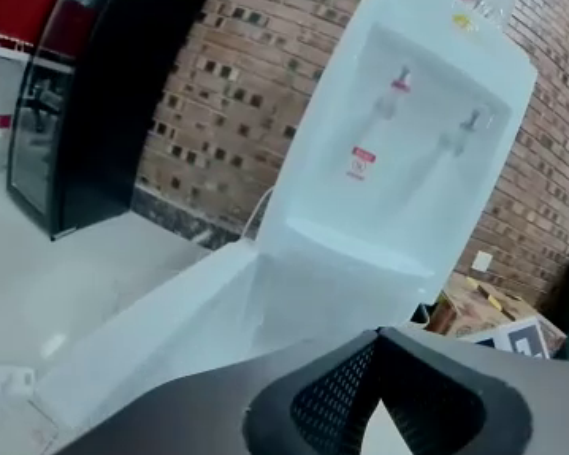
Is point (268, 224) more than 70 centimetres from where the picture was taken?
A) No
B) Yes
A) No

Need depth of point (534, 214) from the camera.
A) 17.5 centimetres
B) 34.4 centimetres
C) 67.6 centimetres
C) 67.6 centimetres

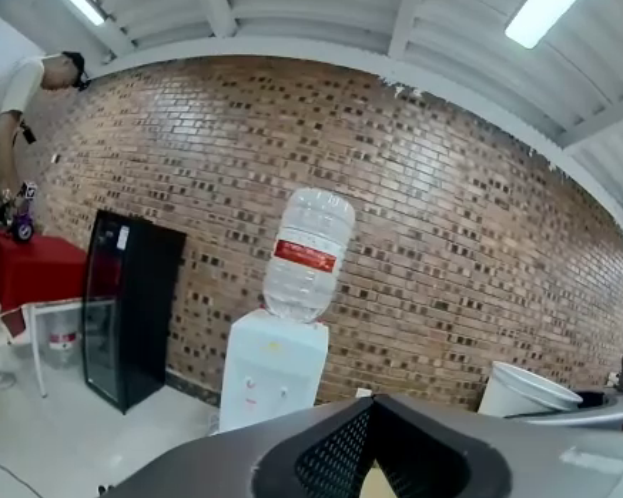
Is point (525, 137) more than 300 centimetres from where the picture was taken?
A) No
B) Yes
A) No

Need depth of point (357, 243) from the camera.
A) 113.9 centimetres
B) 57.3 centimetres
A) 113.9 centimetres

